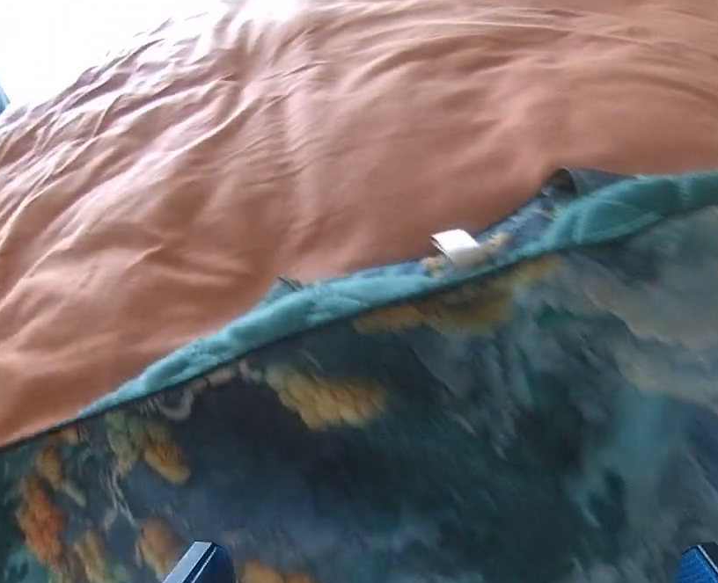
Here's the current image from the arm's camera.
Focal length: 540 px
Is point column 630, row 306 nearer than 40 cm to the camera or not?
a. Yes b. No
a. Yes
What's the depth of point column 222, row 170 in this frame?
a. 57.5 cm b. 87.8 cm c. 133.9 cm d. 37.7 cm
d. 37.7 cm
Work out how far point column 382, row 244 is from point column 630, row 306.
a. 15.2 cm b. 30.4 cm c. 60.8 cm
a. 15.2 cm
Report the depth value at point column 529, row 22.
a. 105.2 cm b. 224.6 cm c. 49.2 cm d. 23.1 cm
c. 49.2 cm
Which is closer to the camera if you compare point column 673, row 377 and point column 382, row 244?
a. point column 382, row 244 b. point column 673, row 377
b. point column 673, row 377
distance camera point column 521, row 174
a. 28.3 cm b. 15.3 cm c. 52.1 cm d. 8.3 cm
a. 28.3 cm
